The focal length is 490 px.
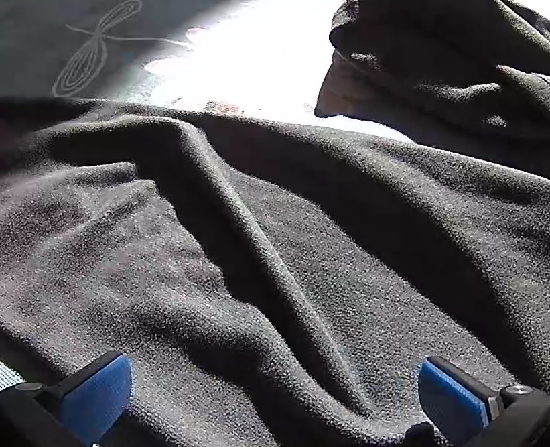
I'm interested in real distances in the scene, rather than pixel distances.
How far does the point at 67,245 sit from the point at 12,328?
0.145 feet

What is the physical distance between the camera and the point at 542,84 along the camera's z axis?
0.214 meters

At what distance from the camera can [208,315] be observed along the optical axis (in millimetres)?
179

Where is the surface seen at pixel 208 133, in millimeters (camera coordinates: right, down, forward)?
(-33, -45, 243)

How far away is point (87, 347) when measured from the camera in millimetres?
172

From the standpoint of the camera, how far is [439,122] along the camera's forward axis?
0.246 m

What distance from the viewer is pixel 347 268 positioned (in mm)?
189

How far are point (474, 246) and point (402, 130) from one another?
0.086 meters

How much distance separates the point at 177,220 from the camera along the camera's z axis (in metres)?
0.211

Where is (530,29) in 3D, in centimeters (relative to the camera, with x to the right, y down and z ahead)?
(13.5, -10.5, 22.8)

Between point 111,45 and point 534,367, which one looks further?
point 111,45

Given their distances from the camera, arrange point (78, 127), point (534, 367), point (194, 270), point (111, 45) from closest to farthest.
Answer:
point (534, 367) < point (194, 270) < point (78, 127) < point (111, 45)

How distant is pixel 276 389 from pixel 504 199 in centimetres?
12.0

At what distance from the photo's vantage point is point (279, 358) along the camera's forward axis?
164 mm

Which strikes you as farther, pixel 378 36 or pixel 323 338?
pixel 378 36

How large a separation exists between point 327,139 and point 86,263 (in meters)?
0.117

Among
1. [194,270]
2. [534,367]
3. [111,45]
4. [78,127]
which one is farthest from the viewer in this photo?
[111,45]

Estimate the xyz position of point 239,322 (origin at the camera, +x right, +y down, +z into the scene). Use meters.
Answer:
(-0.013, 0.035, 0.176)

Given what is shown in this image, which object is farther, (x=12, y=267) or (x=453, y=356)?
(x=12, y=267)

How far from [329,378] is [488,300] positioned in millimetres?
65

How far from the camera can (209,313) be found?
0.179 metres

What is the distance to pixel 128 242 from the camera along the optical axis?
0.205 m
